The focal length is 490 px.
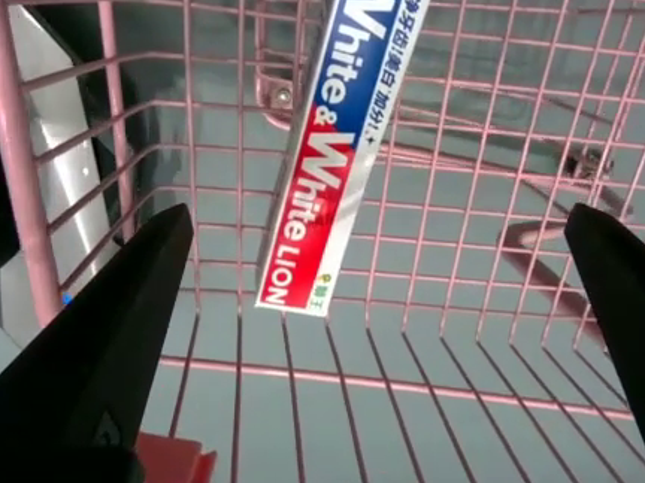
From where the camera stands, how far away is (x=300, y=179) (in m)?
0.216

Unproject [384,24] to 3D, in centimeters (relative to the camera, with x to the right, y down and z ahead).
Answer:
(2.5, -8.7, 19.4)

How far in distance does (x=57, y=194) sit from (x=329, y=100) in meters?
0.599

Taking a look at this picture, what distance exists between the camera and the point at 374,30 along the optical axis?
0.639 feet

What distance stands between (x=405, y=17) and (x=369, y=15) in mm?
15

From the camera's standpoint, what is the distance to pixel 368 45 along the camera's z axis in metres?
0.197

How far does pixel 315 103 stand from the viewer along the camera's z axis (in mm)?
205

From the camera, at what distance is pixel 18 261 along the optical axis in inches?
27.89

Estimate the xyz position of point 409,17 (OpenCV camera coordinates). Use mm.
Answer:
(35, -91, 194)

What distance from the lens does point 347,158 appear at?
0.701 feet

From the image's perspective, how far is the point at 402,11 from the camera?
19.3cm

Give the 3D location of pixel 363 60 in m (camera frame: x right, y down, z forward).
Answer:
(0.017, -0.074, 0.199)

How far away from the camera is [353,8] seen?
0.191 meters

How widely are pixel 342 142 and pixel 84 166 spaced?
1.851 feet

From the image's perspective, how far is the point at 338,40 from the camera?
19.6cm
